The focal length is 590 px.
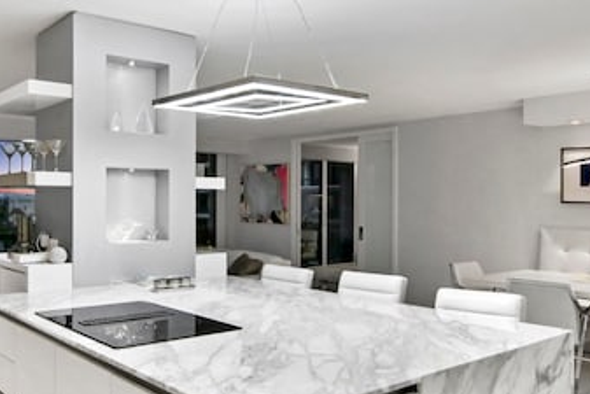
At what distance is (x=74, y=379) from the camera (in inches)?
77.8

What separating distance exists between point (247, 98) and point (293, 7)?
86 centimetres

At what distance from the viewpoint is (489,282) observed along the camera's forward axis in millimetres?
5932

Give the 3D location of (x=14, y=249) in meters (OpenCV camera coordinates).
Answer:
(-1.62, 0.31, 3.22)

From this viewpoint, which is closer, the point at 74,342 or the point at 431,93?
the point at 74,342

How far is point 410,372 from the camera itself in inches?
70.5

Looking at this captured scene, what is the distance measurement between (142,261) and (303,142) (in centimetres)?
583

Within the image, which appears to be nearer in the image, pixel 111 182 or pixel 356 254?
pixel 111 182

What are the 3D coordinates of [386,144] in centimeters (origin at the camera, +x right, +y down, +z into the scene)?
(116, -70, 817)

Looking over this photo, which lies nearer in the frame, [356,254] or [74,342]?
[74,342]

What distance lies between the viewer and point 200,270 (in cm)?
373

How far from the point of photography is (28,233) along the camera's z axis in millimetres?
3377

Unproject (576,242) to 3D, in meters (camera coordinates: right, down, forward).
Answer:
(2.68, 0.44, 6.32)

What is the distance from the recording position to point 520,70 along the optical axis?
5060mm

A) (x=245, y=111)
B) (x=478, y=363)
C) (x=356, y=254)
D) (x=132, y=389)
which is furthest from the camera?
(x=356, y=254)

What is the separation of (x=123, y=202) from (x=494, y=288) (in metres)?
3.72

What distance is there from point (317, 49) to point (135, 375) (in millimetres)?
3022

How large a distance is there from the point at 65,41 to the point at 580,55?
3.55 meters

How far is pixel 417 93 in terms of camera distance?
5.96 metres

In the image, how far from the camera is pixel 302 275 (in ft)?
11.8

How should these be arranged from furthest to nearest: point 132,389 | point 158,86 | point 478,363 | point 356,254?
point 356,254, point 158,86, point 478,363, point 132,389

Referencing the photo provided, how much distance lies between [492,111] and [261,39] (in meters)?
3.93

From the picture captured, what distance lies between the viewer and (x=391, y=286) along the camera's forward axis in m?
3.29
